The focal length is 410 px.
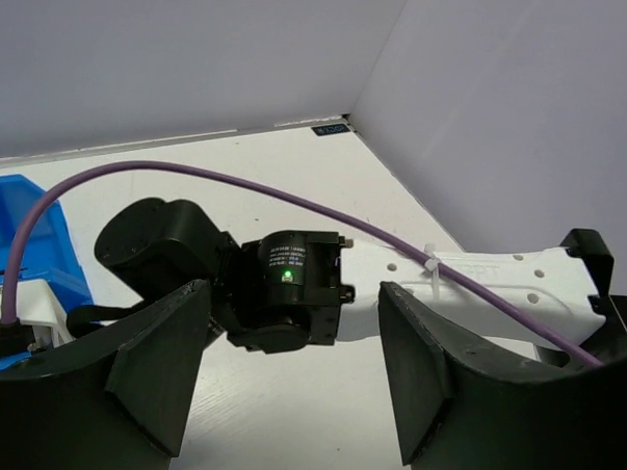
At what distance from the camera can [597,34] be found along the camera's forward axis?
0.661 meters

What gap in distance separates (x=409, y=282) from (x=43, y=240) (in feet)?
1.723

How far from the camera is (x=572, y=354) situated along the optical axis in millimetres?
264

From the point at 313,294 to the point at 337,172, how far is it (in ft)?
2.180

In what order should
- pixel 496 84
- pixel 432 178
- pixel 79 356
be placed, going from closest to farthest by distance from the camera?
pixel 79 356
pixel 496 84
pixel 432 178

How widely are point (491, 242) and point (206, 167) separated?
61.4 centimetres

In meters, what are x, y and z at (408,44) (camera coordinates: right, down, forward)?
(0.213, -0.429, 0.927)

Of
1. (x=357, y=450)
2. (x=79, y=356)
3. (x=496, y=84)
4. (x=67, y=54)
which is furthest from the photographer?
(x=496, y=84)

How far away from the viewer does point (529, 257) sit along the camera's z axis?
30.2 cm

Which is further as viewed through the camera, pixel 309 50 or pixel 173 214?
pixel 309 50

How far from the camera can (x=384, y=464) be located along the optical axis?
20.78 inches

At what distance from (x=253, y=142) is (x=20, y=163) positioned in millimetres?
420

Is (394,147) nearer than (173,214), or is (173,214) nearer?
(173,214)

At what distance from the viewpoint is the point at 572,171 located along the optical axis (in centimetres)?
73.3

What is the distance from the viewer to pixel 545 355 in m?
0.332

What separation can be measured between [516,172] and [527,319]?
2.071 feet

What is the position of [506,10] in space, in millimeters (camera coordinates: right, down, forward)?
(353, -409, 752)

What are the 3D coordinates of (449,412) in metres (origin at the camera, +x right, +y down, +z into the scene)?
(0.025, 0.033, 0.075)

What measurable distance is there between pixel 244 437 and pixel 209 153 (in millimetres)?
529

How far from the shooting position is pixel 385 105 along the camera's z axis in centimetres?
101.7

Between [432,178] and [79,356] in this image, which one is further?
[432,178]

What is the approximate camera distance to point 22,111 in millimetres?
617

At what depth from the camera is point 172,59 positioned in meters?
0.694
